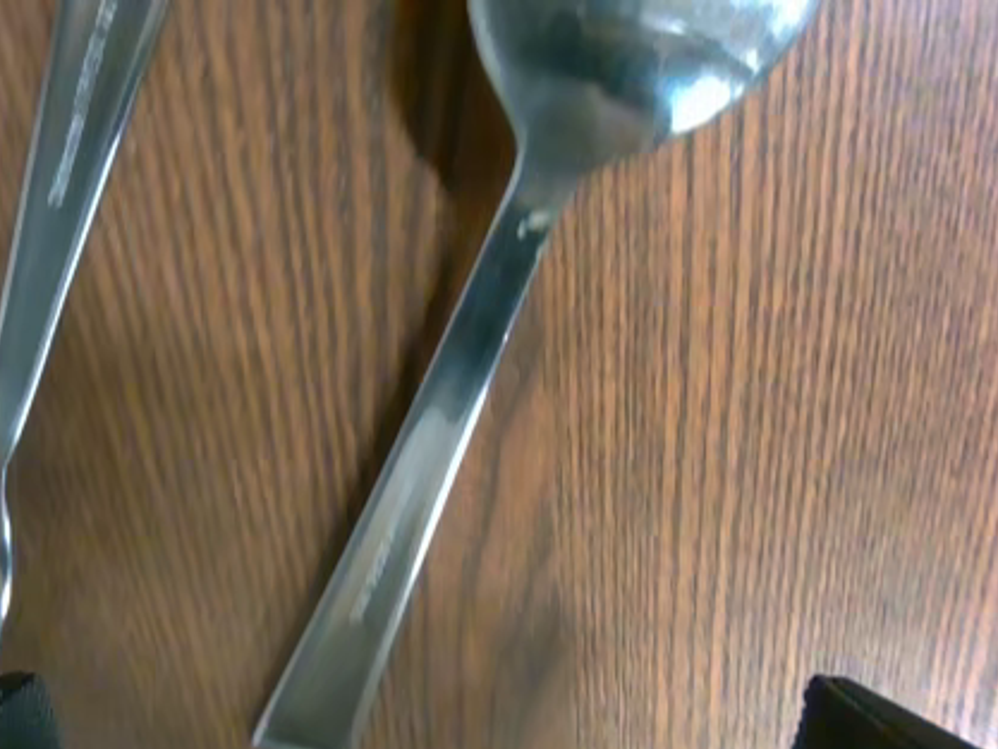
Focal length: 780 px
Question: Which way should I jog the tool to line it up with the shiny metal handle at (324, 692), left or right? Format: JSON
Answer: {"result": "left"}

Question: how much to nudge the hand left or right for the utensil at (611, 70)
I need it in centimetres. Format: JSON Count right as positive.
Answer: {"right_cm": 2.2}

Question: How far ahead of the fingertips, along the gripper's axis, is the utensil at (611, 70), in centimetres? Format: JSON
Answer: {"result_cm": 2.5}

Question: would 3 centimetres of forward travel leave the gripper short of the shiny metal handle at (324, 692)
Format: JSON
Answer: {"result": true}

